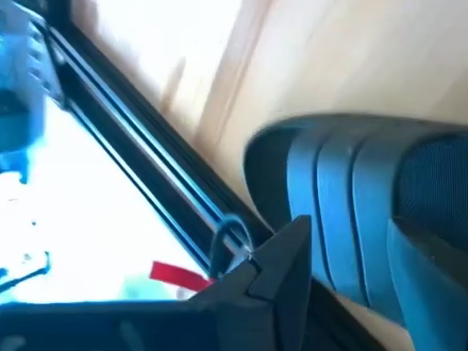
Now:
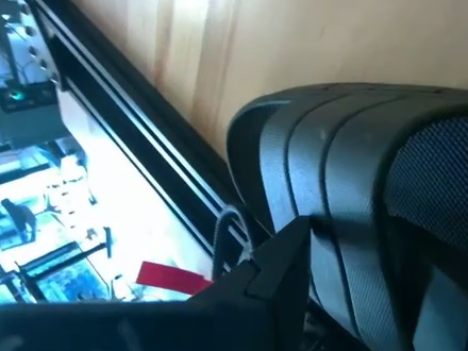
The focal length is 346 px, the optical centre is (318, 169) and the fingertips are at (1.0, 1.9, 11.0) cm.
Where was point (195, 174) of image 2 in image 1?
[198, 190]
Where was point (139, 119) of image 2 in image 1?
[148, 142]
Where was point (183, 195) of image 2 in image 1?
[180, 208]
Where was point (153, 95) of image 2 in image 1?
[161, 122]
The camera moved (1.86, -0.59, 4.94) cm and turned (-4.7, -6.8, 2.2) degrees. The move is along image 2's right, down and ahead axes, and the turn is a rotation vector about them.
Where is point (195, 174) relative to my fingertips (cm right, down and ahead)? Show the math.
Match in image 1: (198, 190)
Lens distortion: small
With the camera's turn undone = (198, 190) rotated by (4.7, 6.8, -2.2) degrees = (243, 165)
Shift in x = 243 - 195 = 48 px
Pixels from centre = 243 - 318 = -75 px
Depth = (focal length · move right - pixels from centre · move ahead) / shift = (346 · 1.86 - (-75) · 4.94) / 48 = (643.56 - (-370.5)) / 48 = 1014.06 / 48 = 21.1 cm
Right of the camera = (x - centre x) · depth / focal length = (195 - 318) · 21.1 / 346 = -7.5 cm
Down from the camera = (y - centre y) · depth / focal length = (174 - 169) · 21.1 / 346 = 0.3 cm
From the fingertips = (right, down, depth) - fingertips = (-7.5, 0.3, 21.1) - (1.0, 1.9, 11.0) = (-8.5, -1.6, 10.1) cm
Is that point where the fingertips would close? no
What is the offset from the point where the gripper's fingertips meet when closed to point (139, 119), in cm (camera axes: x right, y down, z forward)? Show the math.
Match in image 1: (148, 142)
Lens distortion: small
With the camera's turn undone = (148, 142) rotated by (4.7, 6.8, -2.2) degrees = (194, 121)
Shift in x = 194 - 139 = 55 px
Pixels from centre = 194 - 318 = -124 px
Depth = (focal length · move right - pixels from centre · move ahead) / shift = (346 · 1.86 - (-124) · 4.94) / 55 = (643.56 - (-612.56)) / 55 = 1256.12 / 55 = 22.8 cm
Right of the camera ≈ -11.9 cm
Down from the camera ≈ -3.4 cm
From the fingertips = (right, down, depth) - fingertips = (-11.9, -3.4, 22.8) - (1.0, 1.9, 11.0) = (-12.9, -5.3, 11.8) cm
Is that point where the fingertips would close? no
